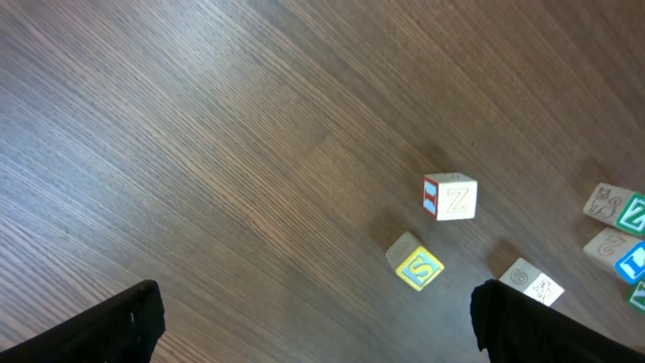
how far is the pale wooden cube at (448, 187) off the gripper centerline, left or right? Answer: Right: 9.3 centimetres
How far is the yellow cube at (417, 266) from the end of the gripper fingers? Answer: 17.9 centimetres
